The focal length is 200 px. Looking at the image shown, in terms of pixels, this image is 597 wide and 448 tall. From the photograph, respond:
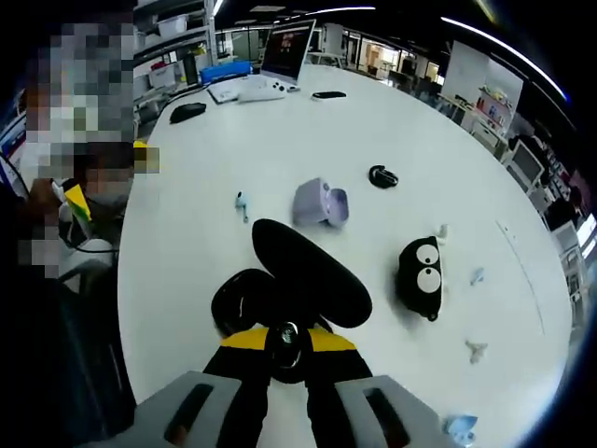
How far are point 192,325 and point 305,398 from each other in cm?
10.6

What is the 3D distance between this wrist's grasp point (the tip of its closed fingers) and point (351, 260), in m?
0.071

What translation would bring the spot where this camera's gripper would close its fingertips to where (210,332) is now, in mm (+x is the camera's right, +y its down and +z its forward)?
(-75, 21, 6)

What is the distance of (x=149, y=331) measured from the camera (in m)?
0.127

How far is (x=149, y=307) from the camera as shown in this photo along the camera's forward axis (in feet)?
0.458

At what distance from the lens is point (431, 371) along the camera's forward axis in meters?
0.110

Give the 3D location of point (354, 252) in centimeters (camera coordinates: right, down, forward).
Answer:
(6.0, 1.5, 17.8)

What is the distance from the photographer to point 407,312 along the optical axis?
144mm

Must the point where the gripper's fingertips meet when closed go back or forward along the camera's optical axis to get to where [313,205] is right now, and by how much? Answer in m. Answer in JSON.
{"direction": "forward", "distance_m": 0.044}

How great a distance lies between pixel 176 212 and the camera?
202 mm

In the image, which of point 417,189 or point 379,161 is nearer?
point 417,189

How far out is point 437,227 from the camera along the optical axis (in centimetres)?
19.8

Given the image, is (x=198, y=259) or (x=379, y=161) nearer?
(x=198, y=259)

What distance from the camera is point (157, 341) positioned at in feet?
0.405

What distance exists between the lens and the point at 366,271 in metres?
0.167

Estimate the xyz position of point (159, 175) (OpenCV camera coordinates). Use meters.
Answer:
(-0.204, -0.094, 0.245)

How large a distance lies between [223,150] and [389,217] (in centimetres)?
25.4

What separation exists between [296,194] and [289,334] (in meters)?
0.132

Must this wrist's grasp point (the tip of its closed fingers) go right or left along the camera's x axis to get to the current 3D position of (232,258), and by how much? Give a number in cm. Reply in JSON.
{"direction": "left", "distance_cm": 6.4}

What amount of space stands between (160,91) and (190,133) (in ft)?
5.389

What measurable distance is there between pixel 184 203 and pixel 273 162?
0.128 metres

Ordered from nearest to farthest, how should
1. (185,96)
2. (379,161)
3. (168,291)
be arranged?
(168,291) → (379,161) → (185,96)

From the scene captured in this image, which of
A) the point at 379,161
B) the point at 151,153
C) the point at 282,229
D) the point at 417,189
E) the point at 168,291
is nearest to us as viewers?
the point at 282,229

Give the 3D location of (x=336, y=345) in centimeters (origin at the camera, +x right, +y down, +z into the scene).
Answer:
(2.2, 5.2, 8.2)

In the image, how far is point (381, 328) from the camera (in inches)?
5.43

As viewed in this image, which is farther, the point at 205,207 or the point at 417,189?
the point at 417,189

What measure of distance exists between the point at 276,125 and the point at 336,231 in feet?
0.825
